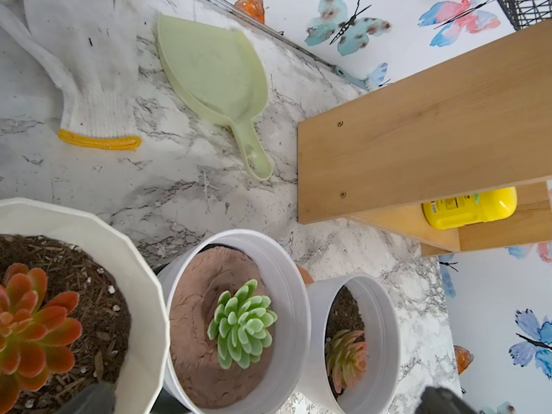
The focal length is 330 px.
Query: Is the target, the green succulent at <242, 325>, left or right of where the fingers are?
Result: left
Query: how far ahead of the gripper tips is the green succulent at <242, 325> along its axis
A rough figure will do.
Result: around 12 centimetres
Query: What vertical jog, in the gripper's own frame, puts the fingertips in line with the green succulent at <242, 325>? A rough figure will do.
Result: down: 9 centimetres
